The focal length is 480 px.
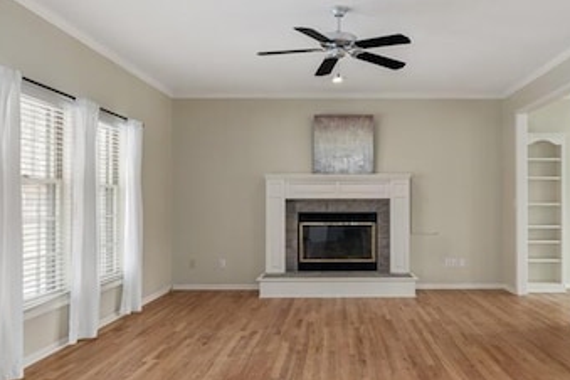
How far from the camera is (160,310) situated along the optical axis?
602cm

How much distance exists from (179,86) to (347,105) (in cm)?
241

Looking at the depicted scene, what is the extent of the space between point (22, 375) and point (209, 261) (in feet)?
11.9

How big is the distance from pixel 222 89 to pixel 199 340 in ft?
12.3

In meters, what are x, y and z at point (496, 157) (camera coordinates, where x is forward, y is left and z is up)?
(6.92, -3.23, 0.50)

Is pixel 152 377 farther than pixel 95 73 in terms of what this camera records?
No

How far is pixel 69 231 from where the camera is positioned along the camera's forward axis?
471 centimetres

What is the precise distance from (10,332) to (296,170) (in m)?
4.36

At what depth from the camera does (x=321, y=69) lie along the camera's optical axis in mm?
4468

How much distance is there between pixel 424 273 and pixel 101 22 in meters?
5.18

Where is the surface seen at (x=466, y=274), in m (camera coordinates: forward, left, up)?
(6.89, -2.76, -1.28)

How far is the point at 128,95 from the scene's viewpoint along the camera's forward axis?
19.7 feet

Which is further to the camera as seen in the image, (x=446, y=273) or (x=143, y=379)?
(x=446, y=273)

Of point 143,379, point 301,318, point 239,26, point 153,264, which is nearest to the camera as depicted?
point 143,379

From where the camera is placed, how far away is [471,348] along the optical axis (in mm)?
4028

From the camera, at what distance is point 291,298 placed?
21.4 feet

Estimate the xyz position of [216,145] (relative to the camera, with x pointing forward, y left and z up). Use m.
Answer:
(7.37, 0.98, 0.65)

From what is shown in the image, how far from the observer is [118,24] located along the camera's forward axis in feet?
15.2

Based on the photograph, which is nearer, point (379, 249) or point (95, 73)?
point (95, 73)

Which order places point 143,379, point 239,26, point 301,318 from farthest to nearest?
point 301,318
point 239,26
point 143,379

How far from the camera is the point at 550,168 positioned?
22.8 ft

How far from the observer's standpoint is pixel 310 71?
596 cm

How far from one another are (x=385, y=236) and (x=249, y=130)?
2.57 m
